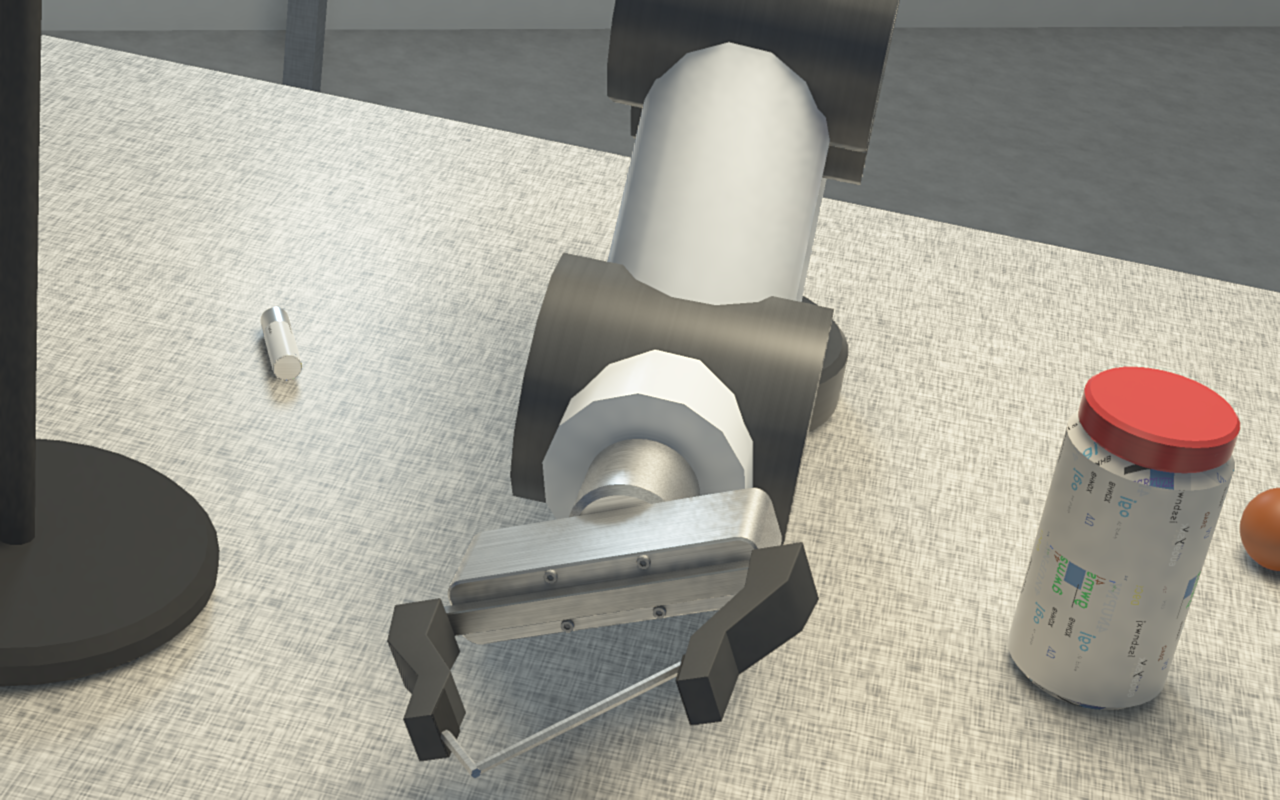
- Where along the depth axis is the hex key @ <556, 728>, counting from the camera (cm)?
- About 67.8cm.
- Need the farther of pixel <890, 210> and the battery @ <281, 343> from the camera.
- Pixel <890, 210>.
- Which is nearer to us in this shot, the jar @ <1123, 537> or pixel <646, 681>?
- Pixel <646, 681>.
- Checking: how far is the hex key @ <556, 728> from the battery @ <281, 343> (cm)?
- About 42.6cm.
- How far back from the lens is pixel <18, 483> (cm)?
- About 85.7cm.
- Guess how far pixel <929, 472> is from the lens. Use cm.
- About 106.6cm.
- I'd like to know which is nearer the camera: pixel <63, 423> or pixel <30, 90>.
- Pixel <30, 90>.
